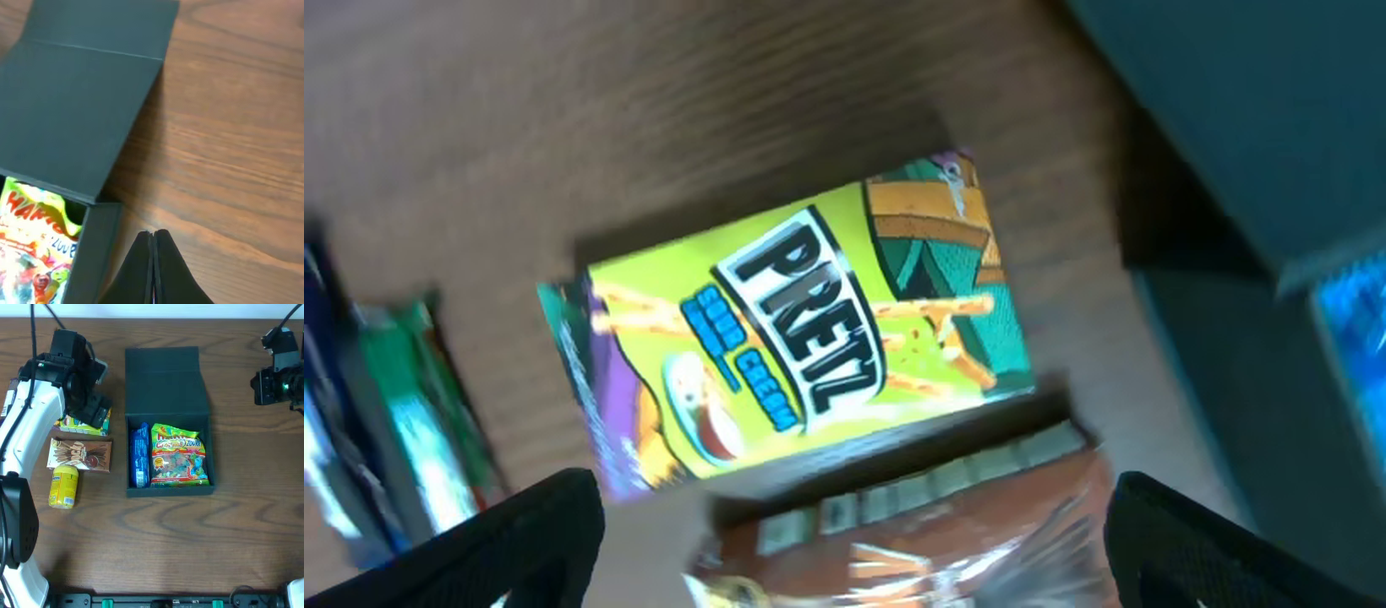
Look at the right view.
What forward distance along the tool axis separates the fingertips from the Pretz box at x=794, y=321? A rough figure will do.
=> 3 in
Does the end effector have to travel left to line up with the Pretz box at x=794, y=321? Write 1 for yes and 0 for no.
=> 1
